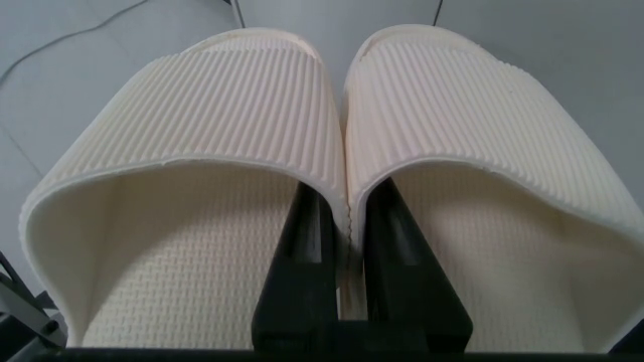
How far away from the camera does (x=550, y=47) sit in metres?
0.372

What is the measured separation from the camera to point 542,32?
1.203 ft

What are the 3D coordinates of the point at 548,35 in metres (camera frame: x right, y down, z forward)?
(0.256, -0.162, 0.366)

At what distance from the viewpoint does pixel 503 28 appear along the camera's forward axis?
39.4cm

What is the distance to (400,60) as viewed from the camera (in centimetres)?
12.8

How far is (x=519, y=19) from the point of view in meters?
0.375

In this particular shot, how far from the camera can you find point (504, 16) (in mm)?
384

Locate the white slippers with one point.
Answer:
(331, 121)

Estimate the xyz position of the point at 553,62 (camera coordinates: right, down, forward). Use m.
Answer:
(0.273, -0.137, 0.382)

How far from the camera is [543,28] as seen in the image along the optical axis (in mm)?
364

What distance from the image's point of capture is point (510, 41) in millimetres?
398
